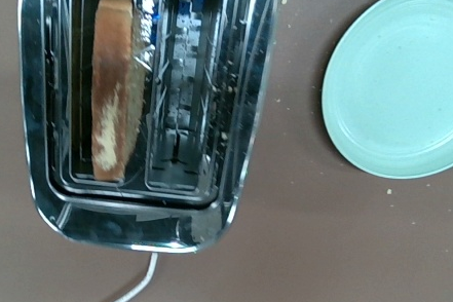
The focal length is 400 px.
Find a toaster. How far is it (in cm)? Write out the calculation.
Pixel: (149, 84)
Edges: (21, 91), (263, 91)
Size in the image = 263 − 21 = 242 px
True size ≈ 15.3 cm
Depth = focal length × true size / size in the image = 400 × 15.3 / 242 = 25.3 cm
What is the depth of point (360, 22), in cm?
37.8
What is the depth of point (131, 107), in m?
0.228
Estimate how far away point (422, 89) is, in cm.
41.7
